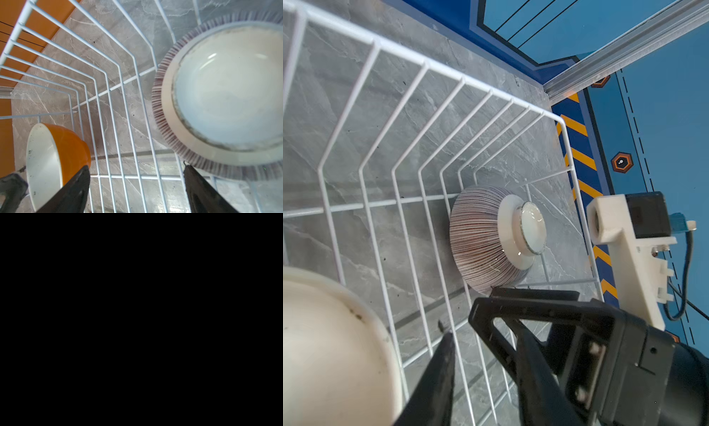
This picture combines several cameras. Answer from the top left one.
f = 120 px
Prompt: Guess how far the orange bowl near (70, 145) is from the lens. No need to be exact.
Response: about 6 in

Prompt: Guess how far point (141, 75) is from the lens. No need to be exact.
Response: about 7 in

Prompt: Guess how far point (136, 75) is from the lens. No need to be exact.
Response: about 7 in

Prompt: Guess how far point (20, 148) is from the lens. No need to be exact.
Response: about 18 in

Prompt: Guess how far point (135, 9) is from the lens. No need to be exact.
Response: about 7 in

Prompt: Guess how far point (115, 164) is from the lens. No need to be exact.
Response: about 8 in

